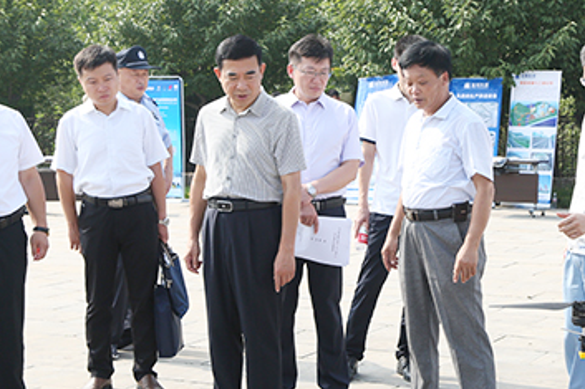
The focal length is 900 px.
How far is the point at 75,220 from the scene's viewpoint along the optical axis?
5214mm

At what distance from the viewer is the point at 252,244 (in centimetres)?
417

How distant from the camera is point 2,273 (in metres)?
4.43

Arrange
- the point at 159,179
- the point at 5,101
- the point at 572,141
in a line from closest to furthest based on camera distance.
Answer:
the point at 159,179 < the point at 572,141 < the point at 5,101

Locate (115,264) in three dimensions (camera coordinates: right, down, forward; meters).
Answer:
(-1.01, 0.40, 5.22)

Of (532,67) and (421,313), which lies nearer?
(421,313)

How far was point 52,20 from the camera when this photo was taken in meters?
24.5

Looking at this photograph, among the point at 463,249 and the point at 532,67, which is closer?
the point at 463,249

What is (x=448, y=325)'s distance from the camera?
388 cm

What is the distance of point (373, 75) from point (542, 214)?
14.8 feet

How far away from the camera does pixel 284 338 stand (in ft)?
15.6

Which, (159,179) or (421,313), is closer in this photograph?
(421,313)

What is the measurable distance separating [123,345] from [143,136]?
1629mm

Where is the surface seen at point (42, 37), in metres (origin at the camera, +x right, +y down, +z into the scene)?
(-6.57, -4.15, 24.34)

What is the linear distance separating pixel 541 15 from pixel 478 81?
1651 mm

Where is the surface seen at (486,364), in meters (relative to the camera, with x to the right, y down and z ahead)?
(0.84, 0.74, 3.88)

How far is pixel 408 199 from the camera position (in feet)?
13.1

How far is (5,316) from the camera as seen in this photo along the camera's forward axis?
448 cm

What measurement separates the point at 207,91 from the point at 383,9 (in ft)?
21.3

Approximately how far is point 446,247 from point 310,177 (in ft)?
4.13

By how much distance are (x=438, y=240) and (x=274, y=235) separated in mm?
788

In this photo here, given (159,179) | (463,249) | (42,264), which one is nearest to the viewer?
(463,249)

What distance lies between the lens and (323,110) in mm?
4964
